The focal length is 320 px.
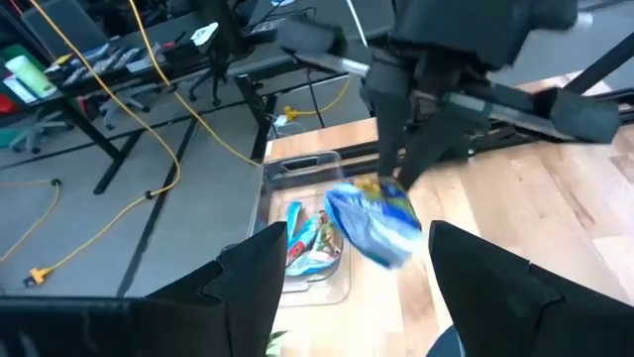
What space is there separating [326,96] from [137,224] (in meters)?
1.640

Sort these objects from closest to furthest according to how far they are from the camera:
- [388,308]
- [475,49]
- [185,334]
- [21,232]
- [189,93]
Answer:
[185,334]
[475,49]
[388,308]
[21,232]
[189,93]

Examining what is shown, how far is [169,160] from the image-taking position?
2564 millimetres

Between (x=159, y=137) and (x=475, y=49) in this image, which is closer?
(x=475, y=49)

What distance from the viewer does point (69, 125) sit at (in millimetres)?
3738

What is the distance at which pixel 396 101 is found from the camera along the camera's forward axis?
0.181 metres

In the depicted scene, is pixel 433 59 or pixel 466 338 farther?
pixel 433 59

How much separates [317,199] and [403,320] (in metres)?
0.288

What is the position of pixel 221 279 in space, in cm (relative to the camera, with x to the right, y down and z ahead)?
(-2.0, 2.0, 6.6)

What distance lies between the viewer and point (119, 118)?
3372mm

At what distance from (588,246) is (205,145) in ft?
8.210

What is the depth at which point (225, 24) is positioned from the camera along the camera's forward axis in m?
0.872

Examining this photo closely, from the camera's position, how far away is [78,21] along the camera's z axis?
286.5cm

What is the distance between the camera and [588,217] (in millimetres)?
481

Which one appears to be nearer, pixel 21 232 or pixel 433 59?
pixel 433 59

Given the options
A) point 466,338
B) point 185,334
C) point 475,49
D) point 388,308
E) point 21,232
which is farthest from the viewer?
point 21,232

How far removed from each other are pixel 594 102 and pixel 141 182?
9.089 ft

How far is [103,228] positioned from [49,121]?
2596mm

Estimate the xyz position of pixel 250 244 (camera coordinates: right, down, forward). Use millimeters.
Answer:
(-19, 17, 86)

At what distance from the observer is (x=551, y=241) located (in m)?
0.475

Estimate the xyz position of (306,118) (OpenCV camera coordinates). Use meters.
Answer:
(-0.099, -0.470, 2.395)

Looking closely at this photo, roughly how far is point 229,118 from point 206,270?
2805 mm

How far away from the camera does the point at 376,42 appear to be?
774mm
